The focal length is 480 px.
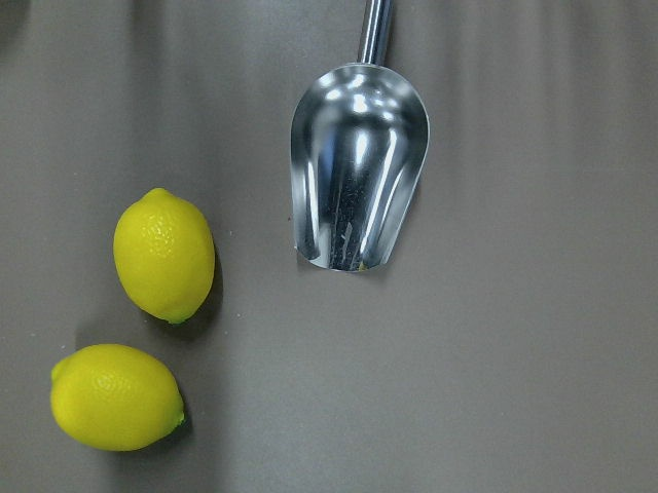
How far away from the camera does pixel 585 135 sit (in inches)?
14.91

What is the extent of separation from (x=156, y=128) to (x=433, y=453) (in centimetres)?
33.5

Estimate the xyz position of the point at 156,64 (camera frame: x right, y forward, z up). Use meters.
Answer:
(-0.135, 0.368, 0.140)

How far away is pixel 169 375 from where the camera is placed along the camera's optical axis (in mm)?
344

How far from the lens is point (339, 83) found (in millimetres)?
327

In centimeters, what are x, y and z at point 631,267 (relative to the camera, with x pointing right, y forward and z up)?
(24.2, 38.2, -1.8)

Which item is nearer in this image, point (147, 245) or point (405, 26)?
point (147, 245)

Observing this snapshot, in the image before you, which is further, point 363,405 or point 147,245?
point 363,405

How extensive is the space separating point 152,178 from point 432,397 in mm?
279

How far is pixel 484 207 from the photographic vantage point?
1.237 feet

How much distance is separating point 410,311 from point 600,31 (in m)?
0.271

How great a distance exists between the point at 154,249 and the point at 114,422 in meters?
0.118

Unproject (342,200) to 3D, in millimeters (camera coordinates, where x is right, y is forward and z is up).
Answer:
(9, 349, 33)

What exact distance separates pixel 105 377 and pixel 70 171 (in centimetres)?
16.3

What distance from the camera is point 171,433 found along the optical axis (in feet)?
1.214

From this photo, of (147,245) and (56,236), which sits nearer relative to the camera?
(147,245)

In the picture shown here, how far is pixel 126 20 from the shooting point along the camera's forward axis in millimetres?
367

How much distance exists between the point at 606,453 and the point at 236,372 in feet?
0.997

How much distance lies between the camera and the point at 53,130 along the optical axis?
36.6 cm

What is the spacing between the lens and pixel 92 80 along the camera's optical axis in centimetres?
36.7

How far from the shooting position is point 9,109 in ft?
1.197
